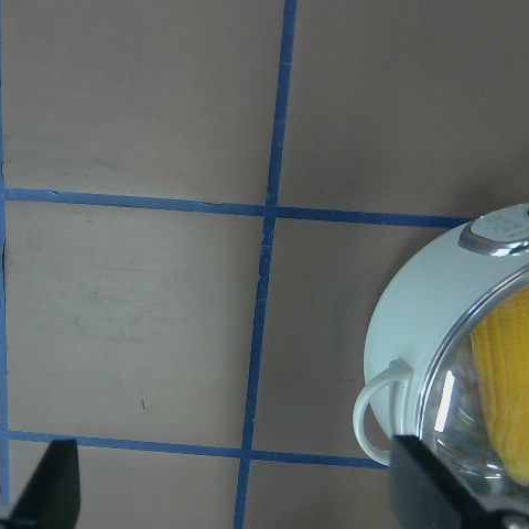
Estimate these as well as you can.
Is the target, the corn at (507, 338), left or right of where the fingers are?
right

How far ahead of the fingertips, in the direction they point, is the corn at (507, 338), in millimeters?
205 millimeters

